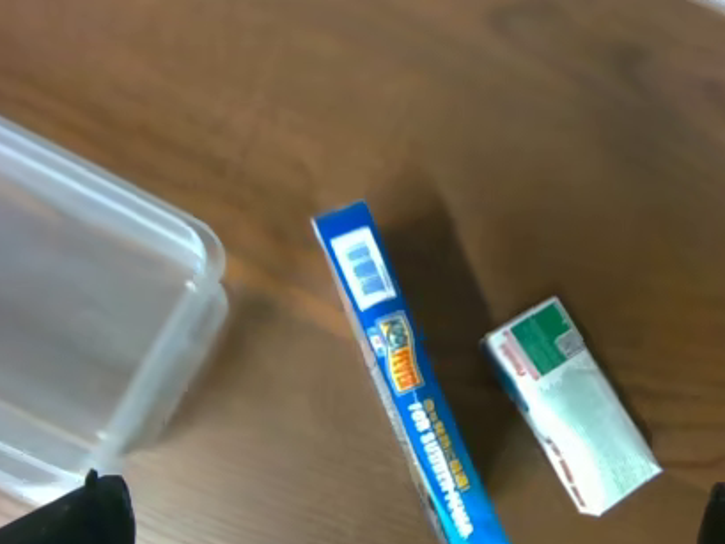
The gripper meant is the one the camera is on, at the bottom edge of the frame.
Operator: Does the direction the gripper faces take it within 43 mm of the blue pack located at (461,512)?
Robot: No
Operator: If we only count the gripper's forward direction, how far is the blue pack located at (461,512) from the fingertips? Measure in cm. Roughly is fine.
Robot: 11 cm ahead.
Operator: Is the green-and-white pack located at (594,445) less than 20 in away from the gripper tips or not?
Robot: Yes
